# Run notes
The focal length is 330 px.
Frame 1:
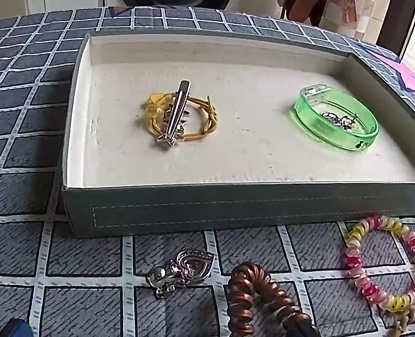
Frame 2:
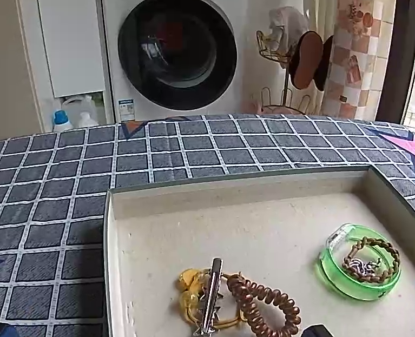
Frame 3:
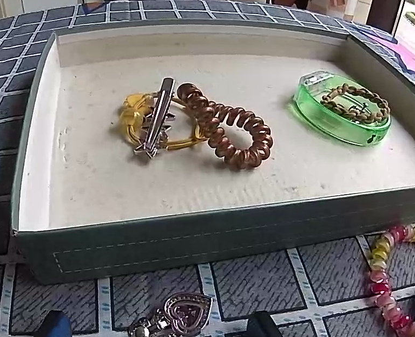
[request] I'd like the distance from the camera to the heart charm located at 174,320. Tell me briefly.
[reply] Its depth is about 114 mm.
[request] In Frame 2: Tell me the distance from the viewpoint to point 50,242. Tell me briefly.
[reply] Roughly 278 mm from the viewpoint.
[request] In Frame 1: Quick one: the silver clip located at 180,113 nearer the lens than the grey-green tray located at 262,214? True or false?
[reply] false
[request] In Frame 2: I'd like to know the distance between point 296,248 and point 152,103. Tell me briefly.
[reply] Estimated: 1256 mm.
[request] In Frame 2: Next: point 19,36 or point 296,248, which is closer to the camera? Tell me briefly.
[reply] Looks like point 296,248.
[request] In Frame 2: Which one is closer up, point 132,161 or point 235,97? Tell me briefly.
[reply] The nearer one is point 132,161.
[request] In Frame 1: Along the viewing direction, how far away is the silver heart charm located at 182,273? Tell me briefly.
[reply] Its depth is about 149 mm.
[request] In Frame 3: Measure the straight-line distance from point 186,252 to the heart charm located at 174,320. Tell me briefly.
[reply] Approximately 27 mm.
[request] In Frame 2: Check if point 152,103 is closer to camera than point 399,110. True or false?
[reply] false
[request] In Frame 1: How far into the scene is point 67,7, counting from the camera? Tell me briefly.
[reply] It's 1280 mm away.
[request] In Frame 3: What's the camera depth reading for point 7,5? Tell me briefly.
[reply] The depth is 952 mm.
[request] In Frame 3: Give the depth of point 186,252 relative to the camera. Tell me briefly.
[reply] Estimated at 127 mm.
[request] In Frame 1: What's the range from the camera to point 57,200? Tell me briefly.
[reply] Looks like 175 mm.
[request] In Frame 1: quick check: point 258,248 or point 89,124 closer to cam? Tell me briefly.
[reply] Point 258,248 is closer to the camera.
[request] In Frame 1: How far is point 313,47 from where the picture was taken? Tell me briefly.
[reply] Its depth is about 345 mm.
